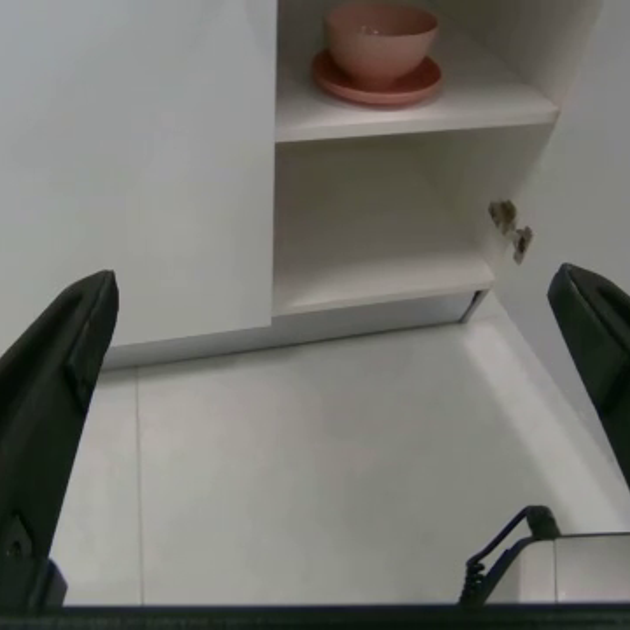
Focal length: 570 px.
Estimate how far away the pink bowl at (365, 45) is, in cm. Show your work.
True size ~ 11.6 cm
Edges: (328, 45), (429, 45)
Apparent size = 429 - 328 = 101 px
Distance = focal length * true size / apparent size = 570 * 11.6 / 101 = 65.5 cm
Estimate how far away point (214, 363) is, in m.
0.85
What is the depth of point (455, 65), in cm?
74.0
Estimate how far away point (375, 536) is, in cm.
68.7
